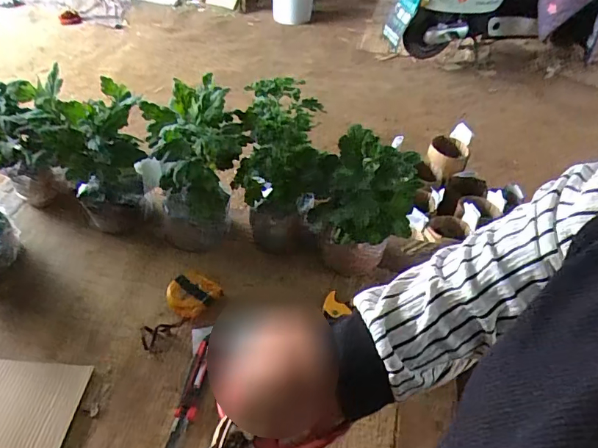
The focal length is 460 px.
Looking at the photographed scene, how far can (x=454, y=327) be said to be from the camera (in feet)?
1.200

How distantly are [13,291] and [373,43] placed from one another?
2343mm

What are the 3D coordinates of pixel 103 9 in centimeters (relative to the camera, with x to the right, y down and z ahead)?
(-102.9, -112.9, 239.5)

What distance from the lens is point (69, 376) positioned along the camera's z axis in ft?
2.257

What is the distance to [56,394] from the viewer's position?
2.181ft

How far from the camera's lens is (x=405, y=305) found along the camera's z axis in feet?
1.250

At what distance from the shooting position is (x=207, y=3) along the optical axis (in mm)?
2520

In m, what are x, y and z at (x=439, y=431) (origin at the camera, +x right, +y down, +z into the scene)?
(0.203, 0.299, 0.657)

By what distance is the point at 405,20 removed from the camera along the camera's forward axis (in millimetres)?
2159

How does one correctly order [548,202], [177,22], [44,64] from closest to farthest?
[548,202]
[44,64]
[177,22]

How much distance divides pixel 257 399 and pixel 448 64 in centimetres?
257.1

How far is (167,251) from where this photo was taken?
84.4 centimetres

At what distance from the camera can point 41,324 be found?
751 millimetres

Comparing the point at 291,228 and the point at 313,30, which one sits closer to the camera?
the point at 291,228

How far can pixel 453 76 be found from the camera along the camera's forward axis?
8.397 ft

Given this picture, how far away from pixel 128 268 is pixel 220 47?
163.5cm

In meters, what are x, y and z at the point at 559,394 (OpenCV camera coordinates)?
(0.113, 0.074, 0.197)

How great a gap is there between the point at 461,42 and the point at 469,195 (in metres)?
1.449

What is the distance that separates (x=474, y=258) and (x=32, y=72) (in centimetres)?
223.8

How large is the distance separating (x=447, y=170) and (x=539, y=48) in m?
1.559

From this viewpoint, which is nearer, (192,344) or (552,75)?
(192,344)

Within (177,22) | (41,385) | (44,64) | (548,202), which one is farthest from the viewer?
(177,22)
